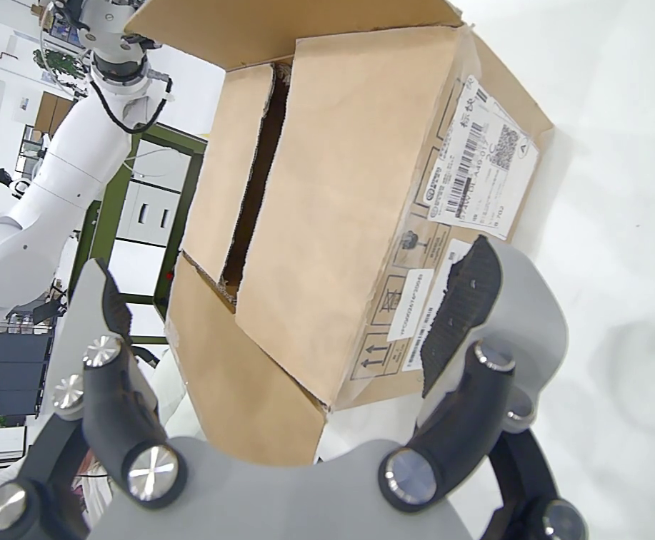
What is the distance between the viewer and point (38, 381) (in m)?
3.980

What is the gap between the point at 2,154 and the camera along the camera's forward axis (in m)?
4.646

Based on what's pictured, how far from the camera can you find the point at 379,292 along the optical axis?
0.664ft

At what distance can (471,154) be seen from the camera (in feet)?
0.678

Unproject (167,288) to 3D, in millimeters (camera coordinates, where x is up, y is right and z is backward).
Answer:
(-75, -637, -1294)

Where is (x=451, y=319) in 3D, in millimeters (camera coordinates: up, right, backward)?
(-13, 32, -92)

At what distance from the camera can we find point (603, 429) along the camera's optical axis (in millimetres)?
245

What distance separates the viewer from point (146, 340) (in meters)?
1.014

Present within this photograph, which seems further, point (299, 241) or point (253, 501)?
point (299, 241)

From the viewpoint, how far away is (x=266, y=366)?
263 millimetres

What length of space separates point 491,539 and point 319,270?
0.167 meters

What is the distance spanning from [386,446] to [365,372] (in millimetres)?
164

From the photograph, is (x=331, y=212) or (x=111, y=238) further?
(x=111, y=238)

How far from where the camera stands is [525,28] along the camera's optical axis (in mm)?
291

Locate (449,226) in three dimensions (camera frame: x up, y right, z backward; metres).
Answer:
(0.028, 0.076, -0.221)

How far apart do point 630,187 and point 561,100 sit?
90 millimetres

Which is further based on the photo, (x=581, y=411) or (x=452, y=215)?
(x=581, y=411)

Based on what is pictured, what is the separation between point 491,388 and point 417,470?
0.024m

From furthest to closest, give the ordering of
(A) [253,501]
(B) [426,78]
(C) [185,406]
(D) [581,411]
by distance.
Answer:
(C) [185,406] > (D) [581,411] > (B) [426,78] > (A) [253,501]

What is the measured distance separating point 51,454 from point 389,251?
16.4cm

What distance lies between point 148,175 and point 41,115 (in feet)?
1.787

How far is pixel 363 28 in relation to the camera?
0.192m

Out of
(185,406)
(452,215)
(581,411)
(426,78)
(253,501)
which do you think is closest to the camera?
(253,501)
